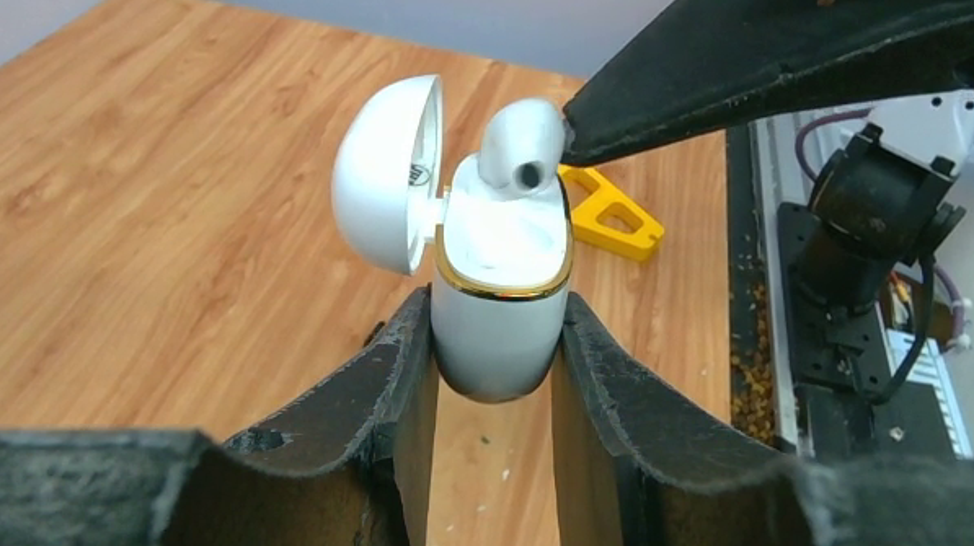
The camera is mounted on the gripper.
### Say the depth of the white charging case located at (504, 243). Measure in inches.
Estimated at 4.4 inches.

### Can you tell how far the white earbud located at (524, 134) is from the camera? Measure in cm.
About 12.6 centimeters.

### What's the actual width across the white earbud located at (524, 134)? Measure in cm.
It measures about 1.4 centimeters.

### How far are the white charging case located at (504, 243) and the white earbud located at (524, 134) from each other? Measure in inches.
approx 0.9 inches

